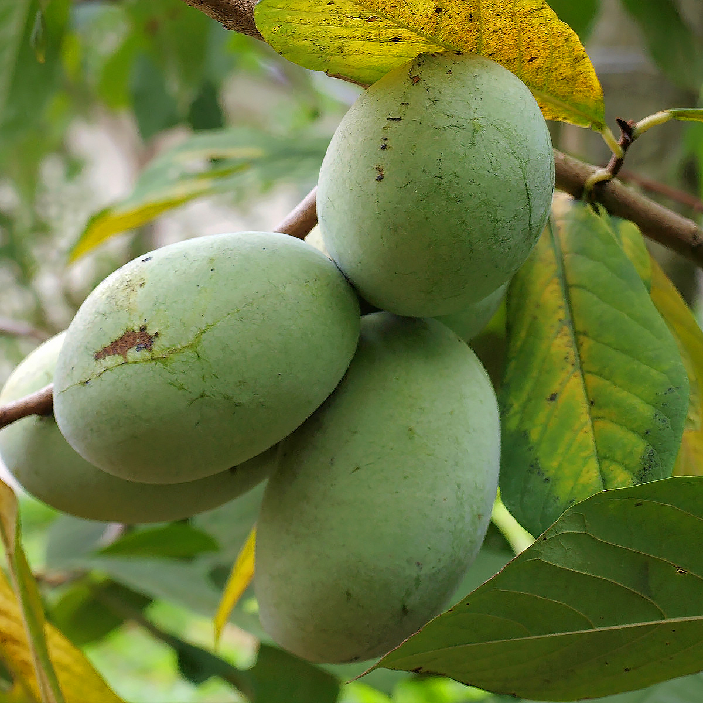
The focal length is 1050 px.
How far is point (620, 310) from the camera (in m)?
0.341
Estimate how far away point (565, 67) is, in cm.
31.8
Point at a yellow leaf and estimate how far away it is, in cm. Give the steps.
Pixel: (236, 583)
Edges: (215, 641), (256, 528)
Size in pixels = sqrt((256 - 215)^2 + (641 - 528)^2) = 120 px
Actual size: about 4.7 cm
Depth = focal length * actual size / size in pixels = 1050 * 4.7 / 120 = 41.1 cm
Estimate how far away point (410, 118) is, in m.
0.287
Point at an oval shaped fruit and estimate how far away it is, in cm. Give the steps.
Pixel: (378, 495)
Edges: (310, 658), (449, 330)
Size in pixels = sqrt((449 - 310)^2 + (658 - 330)^2) = 356 px
Actual size: about 10.5 cm
Depth = focal length * actual size / size in pixels = 1050 * 10.5 / 356 = 31.0 cm
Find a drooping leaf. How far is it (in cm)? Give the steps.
Pixel: (583, 375)
Edges: (580, 499), (589, 210)
Size in pixels = sqrt((589 - 580)^2 + (499 - 210)^2) = 289 px
Actual size: about 9.2 cm
Depth = focal length * actual size / size in pixels = 1050 * 9.2 / 289 = 33.4 cm
